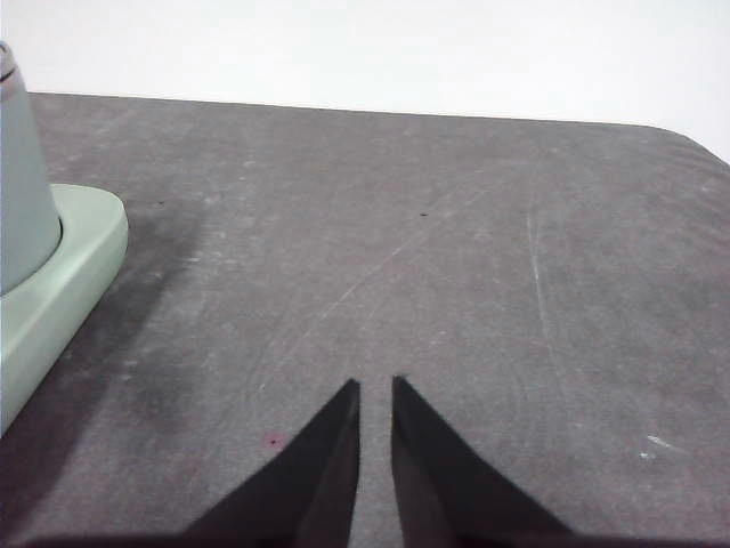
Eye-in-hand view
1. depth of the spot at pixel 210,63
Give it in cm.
65.2 centimeters
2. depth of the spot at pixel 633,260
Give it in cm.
40.9 centimeters
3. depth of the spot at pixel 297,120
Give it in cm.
63.9 centimeters
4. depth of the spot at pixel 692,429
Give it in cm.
27.1 centimeters
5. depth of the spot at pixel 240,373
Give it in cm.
28.2 centimeters
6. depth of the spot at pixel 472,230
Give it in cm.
43.4 centimeters
